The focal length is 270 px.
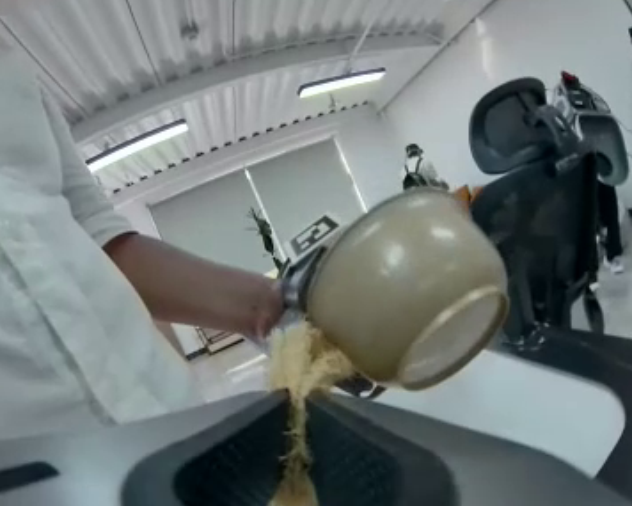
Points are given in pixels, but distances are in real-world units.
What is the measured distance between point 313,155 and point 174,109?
89.62 inches

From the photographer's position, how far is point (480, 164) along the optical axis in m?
0.517

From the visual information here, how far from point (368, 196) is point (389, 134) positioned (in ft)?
3.987

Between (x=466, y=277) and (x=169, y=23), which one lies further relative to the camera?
(x=169, y=23)

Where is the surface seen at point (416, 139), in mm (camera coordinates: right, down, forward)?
(1605, -1809, 3974)

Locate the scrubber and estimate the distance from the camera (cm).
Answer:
[299,398], 10.6 cm

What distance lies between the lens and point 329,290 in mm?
111

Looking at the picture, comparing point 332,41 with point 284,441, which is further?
point 332,41

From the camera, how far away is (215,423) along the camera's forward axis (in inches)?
2.85

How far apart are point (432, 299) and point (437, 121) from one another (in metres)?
4.295

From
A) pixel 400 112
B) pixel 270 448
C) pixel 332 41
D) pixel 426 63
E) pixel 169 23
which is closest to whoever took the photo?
pixel 270 448

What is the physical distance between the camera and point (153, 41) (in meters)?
1.554

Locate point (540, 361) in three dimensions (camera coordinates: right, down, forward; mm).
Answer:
(334, 157, 315)

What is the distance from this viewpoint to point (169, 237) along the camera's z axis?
11.927ft

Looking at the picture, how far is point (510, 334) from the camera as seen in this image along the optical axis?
0.381 metres

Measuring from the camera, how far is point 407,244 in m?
0.098

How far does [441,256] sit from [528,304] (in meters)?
0.402

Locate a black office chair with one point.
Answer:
(551, 203)

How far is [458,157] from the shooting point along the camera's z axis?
11.313 feet
